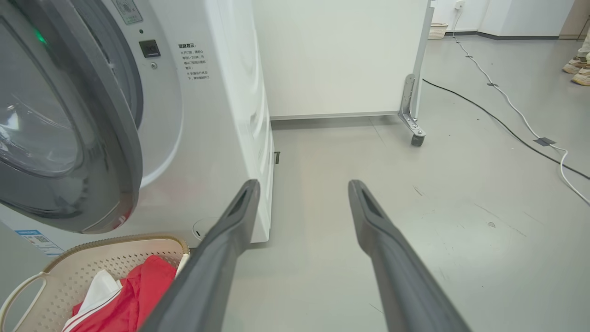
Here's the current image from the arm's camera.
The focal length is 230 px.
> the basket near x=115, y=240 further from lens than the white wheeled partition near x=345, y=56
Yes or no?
no
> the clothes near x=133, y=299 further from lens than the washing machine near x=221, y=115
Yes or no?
yes
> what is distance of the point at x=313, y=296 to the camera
about 44.8 centimetres
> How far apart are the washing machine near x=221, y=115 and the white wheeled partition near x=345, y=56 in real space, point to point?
about 63.1 centimetres
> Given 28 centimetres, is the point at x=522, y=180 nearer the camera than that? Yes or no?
no
